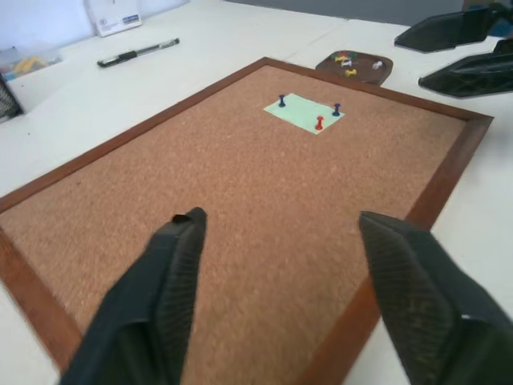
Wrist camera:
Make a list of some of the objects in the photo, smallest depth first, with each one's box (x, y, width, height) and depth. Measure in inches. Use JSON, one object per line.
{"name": "brown cork board", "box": [0, 59, 491, 326], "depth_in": 7.4}
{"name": "light green paper", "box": [265, 94, 79, 41], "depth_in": 13.4}
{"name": "black mesh holder", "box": [0, 75, 23, 48], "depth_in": 15.3}
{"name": "small brown tray", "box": [316, 50, 77, 35], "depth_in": 16.8}
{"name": "clear plastic container", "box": [0, 43, 63, 38], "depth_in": 19.1}
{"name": "black pen", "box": [97, 38, 83, 30], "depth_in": 19.5}
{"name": "white box", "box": [85, 0, 57, 37], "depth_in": 23.4}

